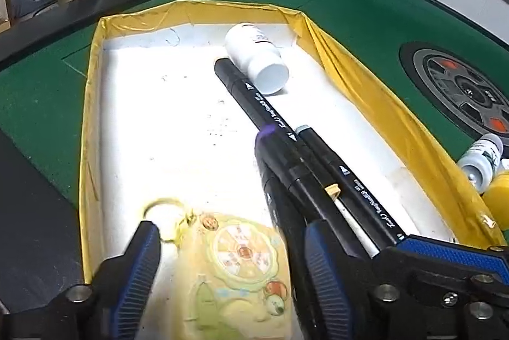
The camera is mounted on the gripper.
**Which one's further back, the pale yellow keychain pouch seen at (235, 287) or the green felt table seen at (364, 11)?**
My answer is the green felt table.

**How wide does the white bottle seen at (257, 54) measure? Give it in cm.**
I'd estimate 3.3 centimeters.

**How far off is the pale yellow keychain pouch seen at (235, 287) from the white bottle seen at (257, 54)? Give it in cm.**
~16.8 centimeters

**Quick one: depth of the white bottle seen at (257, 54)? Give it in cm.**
Close to 24.3 centimeters.

